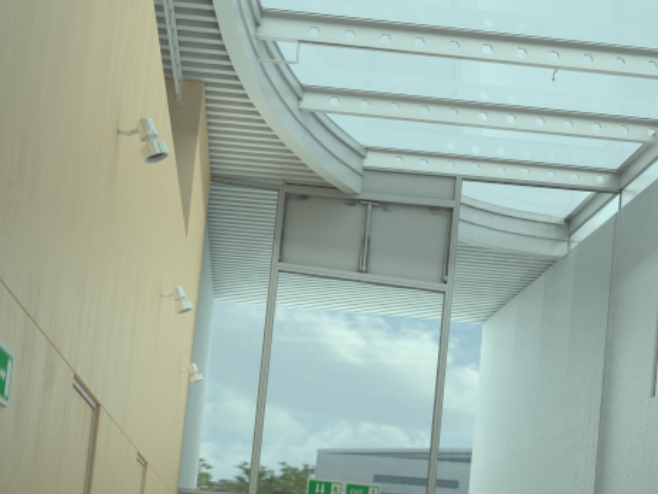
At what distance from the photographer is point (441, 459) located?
1343cm

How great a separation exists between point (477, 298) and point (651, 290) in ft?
7.13

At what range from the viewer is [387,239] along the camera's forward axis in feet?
46.2

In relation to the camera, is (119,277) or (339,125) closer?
(119,277)

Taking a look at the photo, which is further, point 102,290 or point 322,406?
point 322,406

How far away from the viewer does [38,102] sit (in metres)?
3.61

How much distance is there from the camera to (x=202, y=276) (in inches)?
541

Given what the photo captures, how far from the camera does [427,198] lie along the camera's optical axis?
14163mm

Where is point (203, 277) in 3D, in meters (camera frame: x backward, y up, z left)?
(-13.75, -0.37, 1.38)

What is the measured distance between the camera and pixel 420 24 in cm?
1089

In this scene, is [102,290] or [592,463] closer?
[102,290]

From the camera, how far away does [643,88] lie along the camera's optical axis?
11.9m

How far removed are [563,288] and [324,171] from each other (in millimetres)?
3126

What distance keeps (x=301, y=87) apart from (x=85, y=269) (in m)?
7.88

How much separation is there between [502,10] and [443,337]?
4388 millimetres

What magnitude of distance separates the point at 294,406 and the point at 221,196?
2475 millimetres

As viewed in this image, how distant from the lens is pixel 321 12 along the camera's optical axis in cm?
1078

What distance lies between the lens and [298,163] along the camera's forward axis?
44.1 feet

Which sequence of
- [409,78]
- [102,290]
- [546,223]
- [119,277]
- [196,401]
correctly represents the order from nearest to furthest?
[102,290], [119,277], [409,78], [196,401], [546,223]

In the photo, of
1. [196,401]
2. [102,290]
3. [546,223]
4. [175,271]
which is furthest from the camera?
[546,223]

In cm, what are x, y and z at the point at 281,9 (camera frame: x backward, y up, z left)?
(-1079, 193, 37)

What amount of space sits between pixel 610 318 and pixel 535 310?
89 cm

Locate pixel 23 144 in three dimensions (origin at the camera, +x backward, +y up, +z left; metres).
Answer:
(-3.43, 0.25, 0.81)
